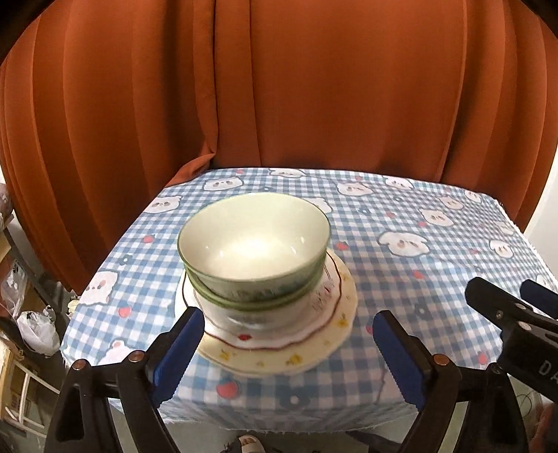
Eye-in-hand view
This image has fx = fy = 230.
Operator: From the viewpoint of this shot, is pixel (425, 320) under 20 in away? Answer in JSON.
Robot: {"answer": true}
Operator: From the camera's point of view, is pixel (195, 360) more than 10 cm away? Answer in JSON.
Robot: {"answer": true}
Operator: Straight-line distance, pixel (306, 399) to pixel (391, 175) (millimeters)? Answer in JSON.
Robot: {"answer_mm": 668}
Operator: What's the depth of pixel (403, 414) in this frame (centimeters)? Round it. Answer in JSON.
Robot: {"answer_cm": 19}
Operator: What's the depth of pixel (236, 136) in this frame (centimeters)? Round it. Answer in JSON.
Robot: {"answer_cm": 57}
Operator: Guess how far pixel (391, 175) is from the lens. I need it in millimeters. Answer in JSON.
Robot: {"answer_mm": 650}
